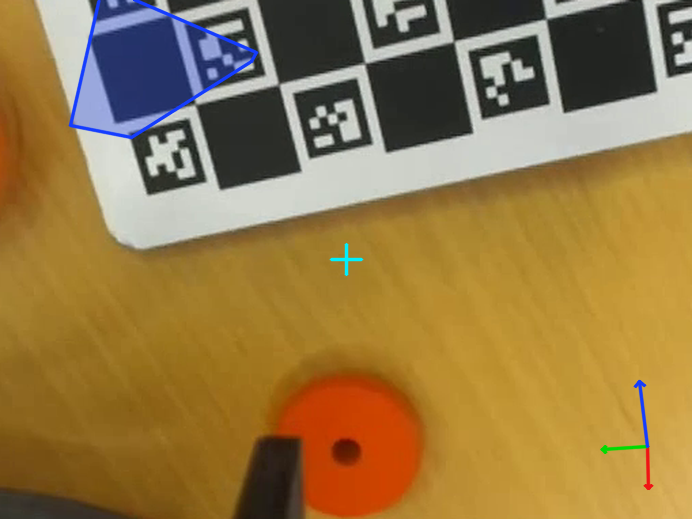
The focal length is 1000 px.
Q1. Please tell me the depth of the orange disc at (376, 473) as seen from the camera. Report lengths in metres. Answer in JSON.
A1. {"answer_m": 0.246}

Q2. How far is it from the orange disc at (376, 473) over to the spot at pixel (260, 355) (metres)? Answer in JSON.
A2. {"answer_m": 0.042}

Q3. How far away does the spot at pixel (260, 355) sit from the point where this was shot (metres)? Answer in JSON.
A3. {"answer_m": 0.254}

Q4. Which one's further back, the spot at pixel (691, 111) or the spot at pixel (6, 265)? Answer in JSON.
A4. {"answer": "spot at pixel (6, 265)"}

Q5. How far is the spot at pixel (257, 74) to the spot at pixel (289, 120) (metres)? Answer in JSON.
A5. {"answer_m": 0.012}

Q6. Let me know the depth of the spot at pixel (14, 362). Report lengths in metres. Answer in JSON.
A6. {"answer_m": 0.261}

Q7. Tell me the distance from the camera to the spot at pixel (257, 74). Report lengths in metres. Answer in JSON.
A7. {"answer_m": 0.229}

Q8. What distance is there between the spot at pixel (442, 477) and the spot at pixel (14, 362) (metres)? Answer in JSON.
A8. {"answer_m": 0.115}

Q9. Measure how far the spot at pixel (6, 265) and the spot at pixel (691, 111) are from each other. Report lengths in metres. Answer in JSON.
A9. {"answer_m": 0.168}

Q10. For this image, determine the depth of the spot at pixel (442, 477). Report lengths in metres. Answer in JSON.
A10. {"answer_m": 0.255}

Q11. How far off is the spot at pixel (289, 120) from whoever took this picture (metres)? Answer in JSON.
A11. {"answer_m": 0.230}

